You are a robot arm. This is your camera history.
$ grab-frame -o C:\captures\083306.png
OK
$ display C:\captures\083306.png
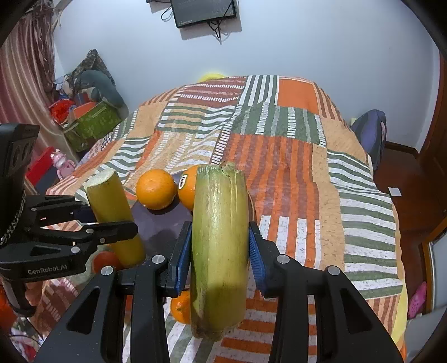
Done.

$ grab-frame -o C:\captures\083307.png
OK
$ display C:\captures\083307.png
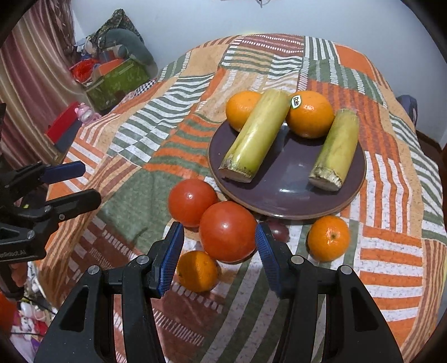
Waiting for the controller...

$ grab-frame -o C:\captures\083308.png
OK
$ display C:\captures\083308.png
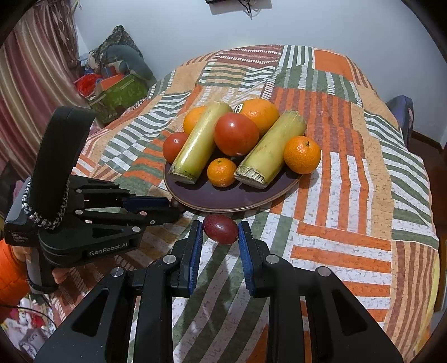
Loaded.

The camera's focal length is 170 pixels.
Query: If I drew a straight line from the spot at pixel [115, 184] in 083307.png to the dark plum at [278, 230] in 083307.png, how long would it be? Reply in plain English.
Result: ~21.4cm
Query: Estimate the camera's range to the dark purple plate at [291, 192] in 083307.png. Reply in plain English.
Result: About 16.1cm.
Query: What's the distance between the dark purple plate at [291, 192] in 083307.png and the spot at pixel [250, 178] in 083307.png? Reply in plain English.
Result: 4.5cm
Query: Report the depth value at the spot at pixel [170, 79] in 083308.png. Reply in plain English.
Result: 46.7cm.
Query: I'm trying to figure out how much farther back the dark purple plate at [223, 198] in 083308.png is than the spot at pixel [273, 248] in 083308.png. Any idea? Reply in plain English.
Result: Roughly 4.4cm farther from the camera.
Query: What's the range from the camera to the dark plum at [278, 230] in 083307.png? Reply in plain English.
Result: Looks like 13.4cm.
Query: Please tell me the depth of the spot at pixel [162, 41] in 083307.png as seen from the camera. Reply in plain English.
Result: I'd say 98.7cm.
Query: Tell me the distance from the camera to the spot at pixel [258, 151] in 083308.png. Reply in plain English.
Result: Estimated at 16.4cm.
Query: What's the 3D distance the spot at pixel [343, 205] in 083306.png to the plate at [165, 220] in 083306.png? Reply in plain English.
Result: Roughly 25.9cm in a straight line.
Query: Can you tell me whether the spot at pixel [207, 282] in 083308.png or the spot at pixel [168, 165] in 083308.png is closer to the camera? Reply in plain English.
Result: That's the spot at pixel [207, 282] in 083308.png.
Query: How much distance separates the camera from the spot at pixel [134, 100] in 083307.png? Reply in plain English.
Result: About 37.1cm from the camera.
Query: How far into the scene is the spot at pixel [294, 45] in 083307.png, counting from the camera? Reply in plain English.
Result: About 33.4cm.
